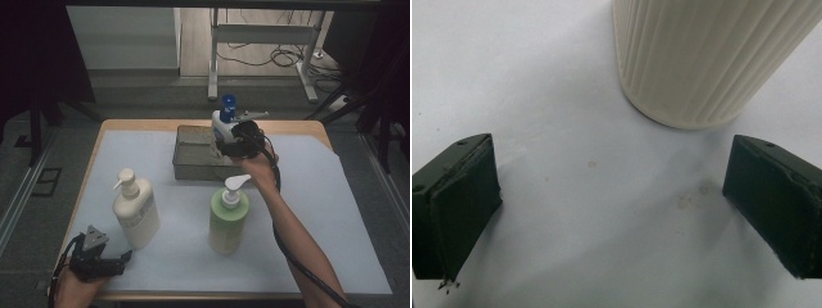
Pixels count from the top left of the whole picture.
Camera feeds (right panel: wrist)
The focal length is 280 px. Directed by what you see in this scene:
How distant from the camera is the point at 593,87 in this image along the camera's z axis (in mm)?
125

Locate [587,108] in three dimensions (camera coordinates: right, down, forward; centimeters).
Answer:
(-1.3, -2.0, 12.0)

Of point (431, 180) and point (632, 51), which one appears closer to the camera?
point (431, 180)

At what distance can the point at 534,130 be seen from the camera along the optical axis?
0.113 meters

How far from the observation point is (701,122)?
0.115 meters

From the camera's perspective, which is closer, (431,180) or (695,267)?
(431,180)

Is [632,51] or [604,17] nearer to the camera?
[632,51]

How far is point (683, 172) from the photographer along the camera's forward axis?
0.370 ft

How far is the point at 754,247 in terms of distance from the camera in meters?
0.104

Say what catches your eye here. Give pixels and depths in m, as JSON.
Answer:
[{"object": "ribbed cream pump bottle", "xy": [707, 58], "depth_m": 0.085}]

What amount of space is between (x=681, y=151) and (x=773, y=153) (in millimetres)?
39

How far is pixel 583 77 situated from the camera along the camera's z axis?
4.98 inches

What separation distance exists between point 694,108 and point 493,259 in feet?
0.296

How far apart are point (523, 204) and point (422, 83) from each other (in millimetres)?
74

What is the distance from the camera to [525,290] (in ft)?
0.295

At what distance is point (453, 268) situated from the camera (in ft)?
0.214

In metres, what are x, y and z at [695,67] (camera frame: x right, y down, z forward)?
(0.024, -0.027, 0.089)

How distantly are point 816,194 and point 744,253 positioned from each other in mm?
44
